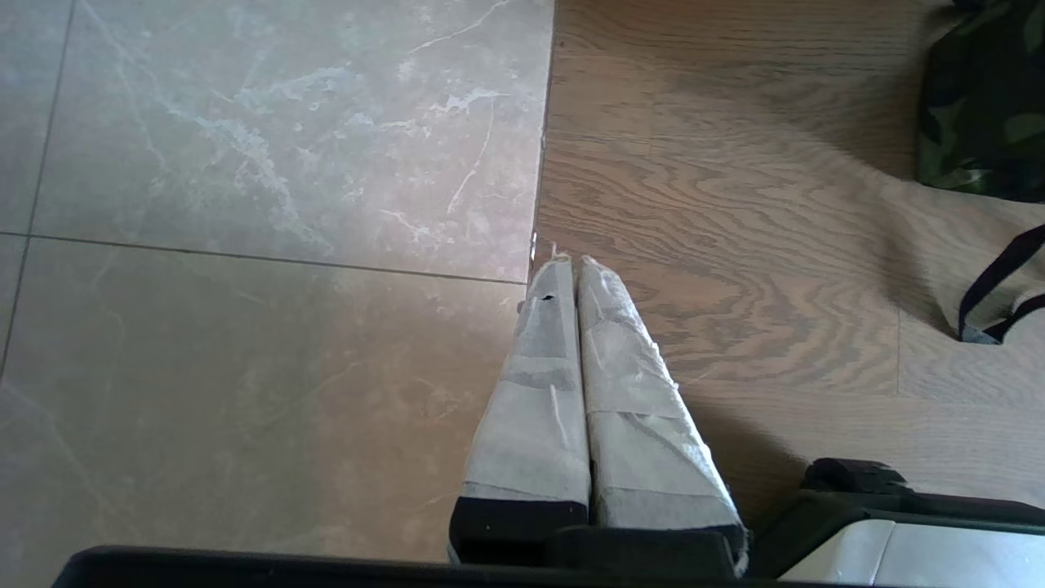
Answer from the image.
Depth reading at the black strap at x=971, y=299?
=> 59.3 cm
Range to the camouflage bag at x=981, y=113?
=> 53.9 cm
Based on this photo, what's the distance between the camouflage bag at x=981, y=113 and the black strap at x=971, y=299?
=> 20.3 cm
